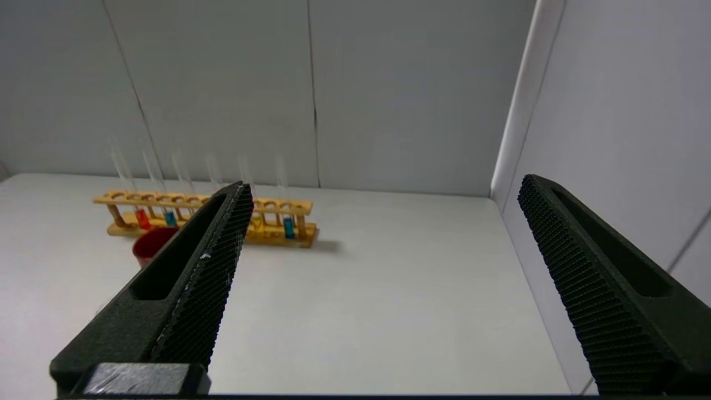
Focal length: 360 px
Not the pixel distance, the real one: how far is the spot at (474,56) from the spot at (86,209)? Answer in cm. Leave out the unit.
86.9
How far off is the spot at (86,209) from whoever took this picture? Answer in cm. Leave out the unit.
78.8
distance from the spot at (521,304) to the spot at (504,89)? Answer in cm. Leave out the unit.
40.5
